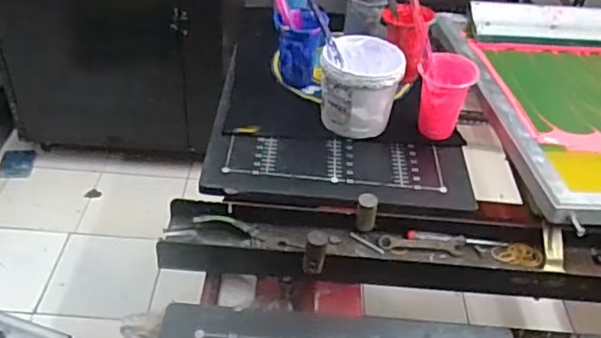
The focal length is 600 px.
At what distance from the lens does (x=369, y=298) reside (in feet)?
5.541

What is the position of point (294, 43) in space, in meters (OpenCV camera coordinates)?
(-0.009, -0.206, 0.984)

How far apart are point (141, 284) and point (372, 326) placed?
1158 millimetres

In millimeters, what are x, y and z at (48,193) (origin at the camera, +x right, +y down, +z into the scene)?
(-779, 75, 1853)

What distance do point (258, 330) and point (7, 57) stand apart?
1433mm

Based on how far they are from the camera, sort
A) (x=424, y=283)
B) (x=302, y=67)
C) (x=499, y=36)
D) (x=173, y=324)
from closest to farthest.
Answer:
(x=173, y=324) → (x=424, y=283) → (x=302, y=67) → (x=499, y=36)

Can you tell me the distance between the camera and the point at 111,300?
1.656 metres

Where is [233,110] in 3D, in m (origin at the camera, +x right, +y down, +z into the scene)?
(-0.108, -0.093, 0.961)

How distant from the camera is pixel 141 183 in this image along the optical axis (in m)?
1.919

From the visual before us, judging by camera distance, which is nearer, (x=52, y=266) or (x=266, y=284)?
(x=266, y=284)

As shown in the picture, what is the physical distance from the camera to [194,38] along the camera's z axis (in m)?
1.675

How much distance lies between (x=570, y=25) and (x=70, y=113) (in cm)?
145.2

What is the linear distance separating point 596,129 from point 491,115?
0.566 feet

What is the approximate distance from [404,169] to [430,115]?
0.096m

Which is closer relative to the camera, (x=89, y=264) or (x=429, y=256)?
(x=429, y=256)

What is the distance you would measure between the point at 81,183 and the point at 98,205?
0.112 meters

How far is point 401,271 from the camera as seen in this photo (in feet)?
2.476

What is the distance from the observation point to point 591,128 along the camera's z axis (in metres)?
0.937

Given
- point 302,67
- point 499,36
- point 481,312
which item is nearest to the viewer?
point 302,67

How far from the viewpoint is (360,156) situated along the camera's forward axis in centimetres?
90.4

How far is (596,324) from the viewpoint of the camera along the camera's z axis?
5.303ft

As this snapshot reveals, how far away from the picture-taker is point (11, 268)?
163.5cm

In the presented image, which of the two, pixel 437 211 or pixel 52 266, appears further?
pixel 52 266
